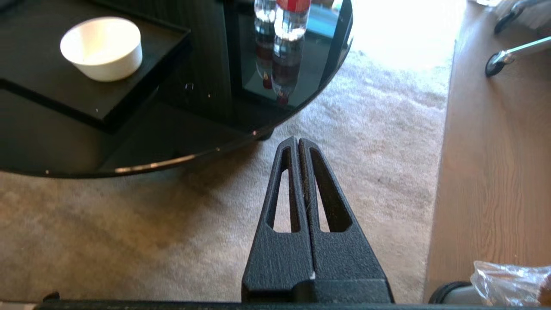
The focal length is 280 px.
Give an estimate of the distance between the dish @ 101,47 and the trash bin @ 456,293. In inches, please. 36.9
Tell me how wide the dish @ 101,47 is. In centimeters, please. 12.1
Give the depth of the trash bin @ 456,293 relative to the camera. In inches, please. 26.4
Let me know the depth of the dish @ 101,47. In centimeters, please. 48.1
